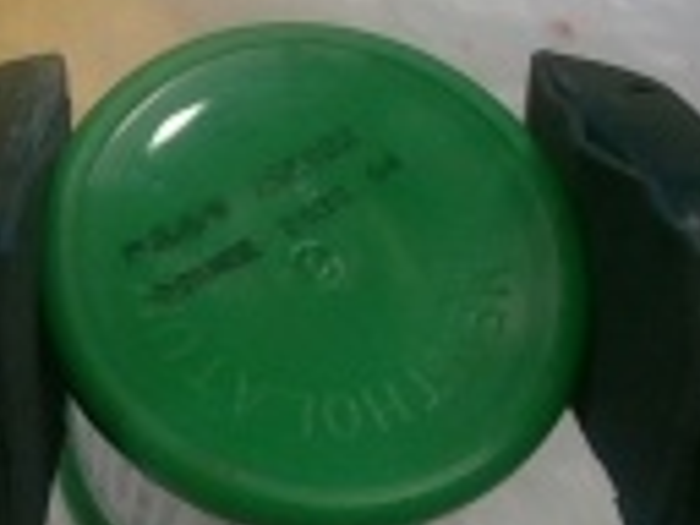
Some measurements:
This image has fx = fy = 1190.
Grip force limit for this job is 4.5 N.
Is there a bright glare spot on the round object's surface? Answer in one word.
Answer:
Yes
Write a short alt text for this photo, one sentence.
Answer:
A round green plastic lid with faint printed and embossed text sits between two dark gripper fingers.
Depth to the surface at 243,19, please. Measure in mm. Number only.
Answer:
211
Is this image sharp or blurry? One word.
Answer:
Blurry
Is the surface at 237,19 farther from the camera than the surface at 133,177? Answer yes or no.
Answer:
yes
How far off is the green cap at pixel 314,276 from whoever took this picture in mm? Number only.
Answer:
81
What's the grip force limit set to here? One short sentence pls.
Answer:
The grip force limit is 4.5 N.
